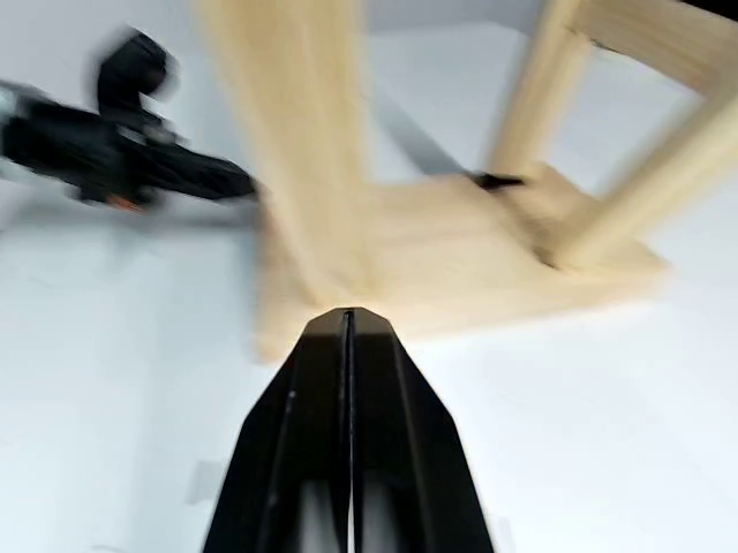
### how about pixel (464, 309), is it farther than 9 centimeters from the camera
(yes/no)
Yes.

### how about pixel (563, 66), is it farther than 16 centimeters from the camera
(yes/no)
Yes.

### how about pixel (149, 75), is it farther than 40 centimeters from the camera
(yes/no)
No.

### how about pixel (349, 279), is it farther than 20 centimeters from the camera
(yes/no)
No.

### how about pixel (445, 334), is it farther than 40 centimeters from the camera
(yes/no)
No.

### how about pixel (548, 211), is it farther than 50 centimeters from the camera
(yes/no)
No.

